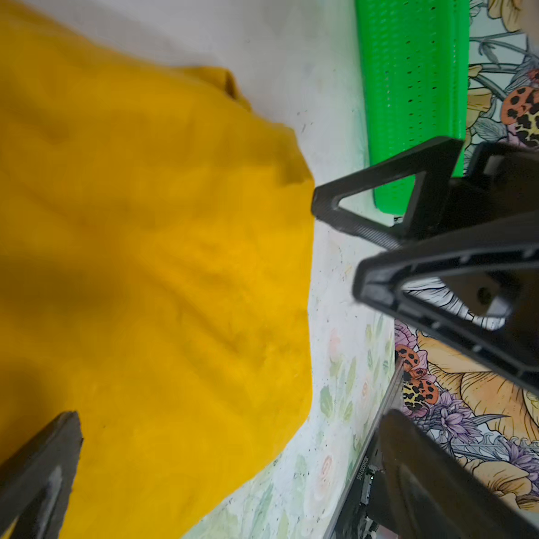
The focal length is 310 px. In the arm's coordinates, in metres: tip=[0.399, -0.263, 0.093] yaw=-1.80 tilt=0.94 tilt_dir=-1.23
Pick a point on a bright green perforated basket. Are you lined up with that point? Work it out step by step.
Bright green perforated basket: pixel (411, 24)
Spot straight below the gripper: (138, 388)
Error right in the picture ≈ 0.316 m
Error up in the picture ≈ 0.282 m
Picture right, in the arm's axes = (cos(yaw), sin(yaw)) = (cos(-1.80), sin(-1.80)) = (-0.227, -0.974)
Picture up, in the arm's axes = (-sin(yaw), cos(yaw)) = (0.974, -0.227)
Move = error right × picture right + error up × picture up = 0.316 × (-0.227, -0.974) + 0.282 × (0.974, -0.227) = (0.203, -0.372) m
Goal = tip + move = (0.399, -0.263) + (0.203, -0.372) = (0.602, -0.635) m
Length of the move = √(0.203² + (-0.372)²) = 0.424 m
Lined up (within 0.02 m)? 0.424 ≥ 0.02, so no
